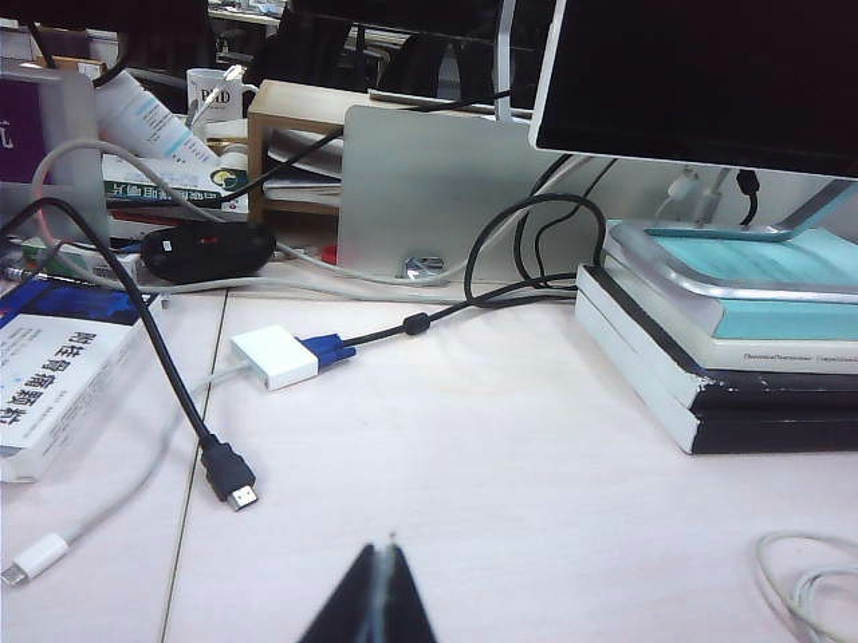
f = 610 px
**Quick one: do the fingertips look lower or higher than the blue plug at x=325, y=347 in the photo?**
The fingertips are lower in the photo.

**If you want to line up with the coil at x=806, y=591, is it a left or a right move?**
Going by the photo, right.

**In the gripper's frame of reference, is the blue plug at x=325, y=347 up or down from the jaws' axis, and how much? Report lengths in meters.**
It's 0.155 meters down in the gripper's frame.

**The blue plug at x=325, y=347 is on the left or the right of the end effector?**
Left for the blue plug at x=325, y=347.

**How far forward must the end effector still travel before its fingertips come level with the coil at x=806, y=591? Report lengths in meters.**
Around 0.155 meters to go.

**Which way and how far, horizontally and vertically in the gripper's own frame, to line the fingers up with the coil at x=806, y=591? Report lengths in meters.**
It's 0.205 meters right and 0.207 meters down in the gripper's frame.

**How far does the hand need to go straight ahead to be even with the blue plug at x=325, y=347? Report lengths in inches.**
Approx. 12.6 inches.

